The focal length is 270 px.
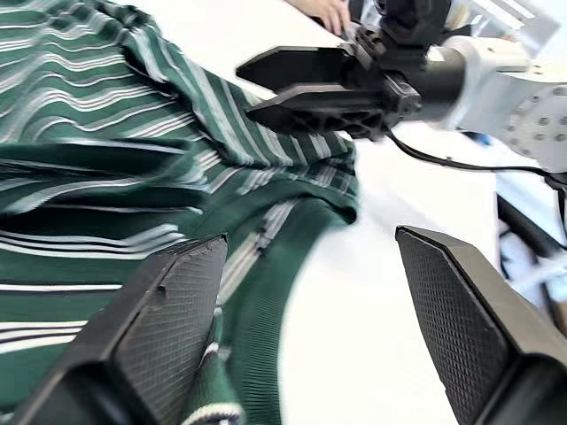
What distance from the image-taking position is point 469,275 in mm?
61

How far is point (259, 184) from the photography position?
20.2cm

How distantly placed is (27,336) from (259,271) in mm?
100

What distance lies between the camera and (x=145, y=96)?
0.212m

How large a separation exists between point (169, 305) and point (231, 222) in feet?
0.355

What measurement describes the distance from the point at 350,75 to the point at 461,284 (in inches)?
7.09

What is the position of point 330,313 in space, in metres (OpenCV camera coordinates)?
(0.023, 0.052, 0.162)

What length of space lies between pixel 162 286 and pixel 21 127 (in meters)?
0.154

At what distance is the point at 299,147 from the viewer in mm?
228

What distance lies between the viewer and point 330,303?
0.544 feet

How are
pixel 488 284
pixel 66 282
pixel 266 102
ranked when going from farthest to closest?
pixel 266 102
pixel 66 282
pixel 488 284

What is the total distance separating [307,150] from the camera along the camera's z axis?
9.14 inches

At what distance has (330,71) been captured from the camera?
0.198m

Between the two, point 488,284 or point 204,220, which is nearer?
point 488,284

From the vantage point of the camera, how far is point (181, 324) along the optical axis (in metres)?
0.068

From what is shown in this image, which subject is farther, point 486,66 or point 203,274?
point 486,66

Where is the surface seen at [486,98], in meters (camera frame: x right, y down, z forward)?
(0.143, -0.094, 0.196)

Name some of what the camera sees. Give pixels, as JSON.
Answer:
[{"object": "shirt", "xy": [252, 131]}, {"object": "fabric", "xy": [107, 177]}]
